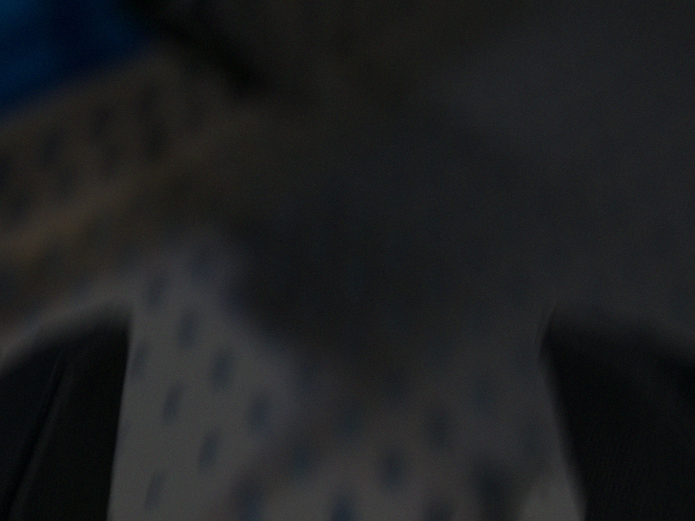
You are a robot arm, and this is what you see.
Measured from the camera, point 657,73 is 25.8 cm away.
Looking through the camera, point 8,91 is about 17.3 cm away.
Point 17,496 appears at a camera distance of 5.9 cm.
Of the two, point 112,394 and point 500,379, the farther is point 500,379.
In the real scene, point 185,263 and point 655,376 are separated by 13.8 cm, point to point.
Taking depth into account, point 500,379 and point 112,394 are 11.8 cm apart.
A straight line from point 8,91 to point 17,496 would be 14.2 cm long.
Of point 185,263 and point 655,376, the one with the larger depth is point 185,263.
